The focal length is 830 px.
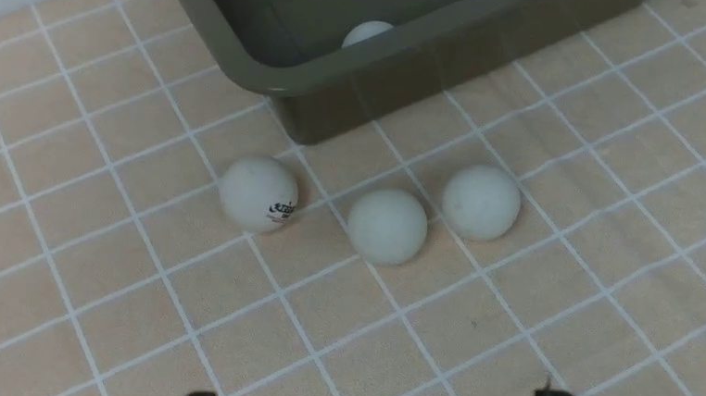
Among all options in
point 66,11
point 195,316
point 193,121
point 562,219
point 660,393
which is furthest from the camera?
point 66,11

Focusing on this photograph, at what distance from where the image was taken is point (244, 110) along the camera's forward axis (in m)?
0.493

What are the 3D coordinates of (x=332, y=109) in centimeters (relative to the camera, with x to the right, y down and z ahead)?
(-1.1, -4.6, 44.1)

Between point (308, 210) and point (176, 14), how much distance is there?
0.174 m

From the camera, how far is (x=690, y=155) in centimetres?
46.7

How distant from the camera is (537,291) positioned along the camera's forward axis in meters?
0.421

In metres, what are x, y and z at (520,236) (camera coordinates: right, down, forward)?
(0.088, 0.020, 0.440)

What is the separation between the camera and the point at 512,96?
1.619 feet

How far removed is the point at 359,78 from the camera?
421 millimetres

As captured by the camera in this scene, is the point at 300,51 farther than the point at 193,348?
Yes

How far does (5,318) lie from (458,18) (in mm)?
268

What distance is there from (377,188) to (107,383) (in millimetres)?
173

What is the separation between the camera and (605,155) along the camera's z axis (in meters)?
0.468

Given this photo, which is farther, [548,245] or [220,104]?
[220,104]

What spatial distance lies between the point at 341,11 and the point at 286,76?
0.526ft

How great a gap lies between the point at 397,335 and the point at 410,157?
110 mm

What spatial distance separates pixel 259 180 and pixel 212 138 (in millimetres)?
76

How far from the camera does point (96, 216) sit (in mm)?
453

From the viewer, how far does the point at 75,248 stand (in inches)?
17.39

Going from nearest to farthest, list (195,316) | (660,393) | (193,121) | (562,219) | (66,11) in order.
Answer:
(660,393) → (195,316) → (562,219) → (193,121) → (66,11)

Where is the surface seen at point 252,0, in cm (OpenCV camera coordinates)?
(-6.4, -12.5, 53.9)

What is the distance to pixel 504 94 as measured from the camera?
49.4cm

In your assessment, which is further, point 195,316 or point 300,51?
point 300,51
